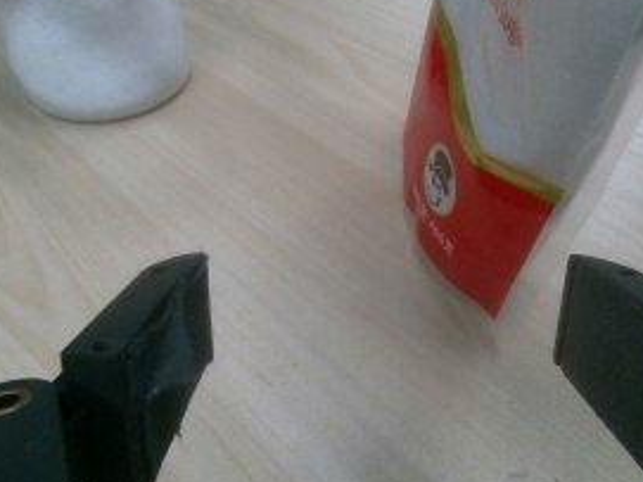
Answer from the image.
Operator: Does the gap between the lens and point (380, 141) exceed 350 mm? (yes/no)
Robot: No.
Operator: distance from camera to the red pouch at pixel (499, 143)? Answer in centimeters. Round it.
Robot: About 12 cm.
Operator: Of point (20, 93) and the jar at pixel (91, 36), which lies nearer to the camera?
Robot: The jar at pixel (91, 36).
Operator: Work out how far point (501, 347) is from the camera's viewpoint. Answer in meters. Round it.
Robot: About 0.16 m.
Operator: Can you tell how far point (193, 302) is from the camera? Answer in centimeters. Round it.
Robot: About 9 cm.
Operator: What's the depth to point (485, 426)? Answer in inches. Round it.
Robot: About 6 in.
